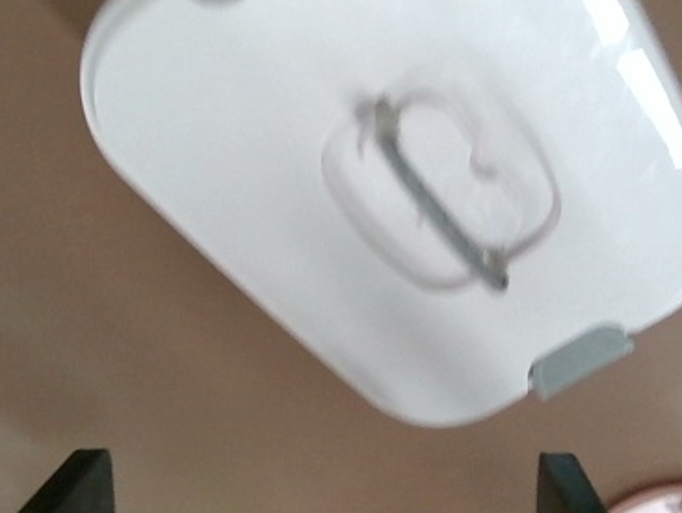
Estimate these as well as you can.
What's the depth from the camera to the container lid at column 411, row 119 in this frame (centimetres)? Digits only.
33.5
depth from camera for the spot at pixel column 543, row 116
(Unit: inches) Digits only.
13.3
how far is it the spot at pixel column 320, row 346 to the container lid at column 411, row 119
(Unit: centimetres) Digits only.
14.3
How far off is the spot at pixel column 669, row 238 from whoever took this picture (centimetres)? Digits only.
38.3
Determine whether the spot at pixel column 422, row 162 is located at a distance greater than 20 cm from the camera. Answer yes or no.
Yes
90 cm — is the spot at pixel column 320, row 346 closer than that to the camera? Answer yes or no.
Yes
